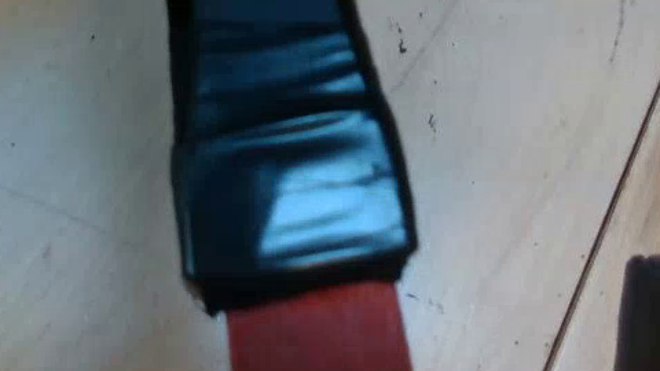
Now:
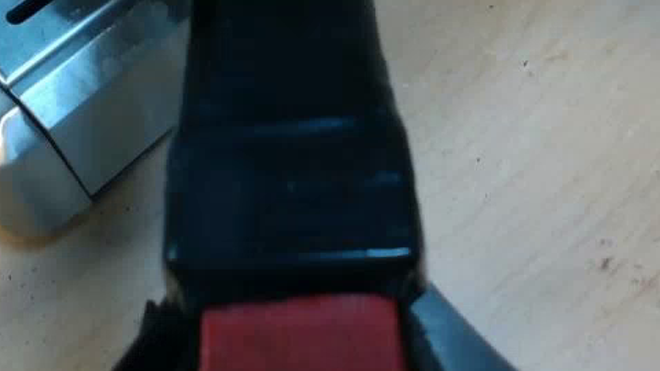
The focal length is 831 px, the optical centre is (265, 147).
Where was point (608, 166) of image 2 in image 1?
hidden
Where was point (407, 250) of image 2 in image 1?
on the gripper
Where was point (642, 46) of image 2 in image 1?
out of view
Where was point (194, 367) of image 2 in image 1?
on the gripper
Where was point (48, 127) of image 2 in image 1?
out of view
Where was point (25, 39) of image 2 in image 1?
out of view
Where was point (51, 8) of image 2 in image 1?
out of view
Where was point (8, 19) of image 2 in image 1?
out of view
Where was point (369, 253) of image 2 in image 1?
moved
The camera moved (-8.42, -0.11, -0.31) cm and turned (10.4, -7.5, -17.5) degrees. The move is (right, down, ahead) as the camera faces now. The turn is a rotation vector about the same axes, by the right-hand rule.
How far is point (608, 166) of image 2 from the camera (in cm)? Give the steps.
Match in image 1: hidden, so can't triangulate
Depth: about 27.6 cm
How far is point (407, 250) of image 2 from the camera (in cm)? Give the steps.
Match in image 1: it moves with the camera, so can't triangulate
Depth: about 8.3 cm
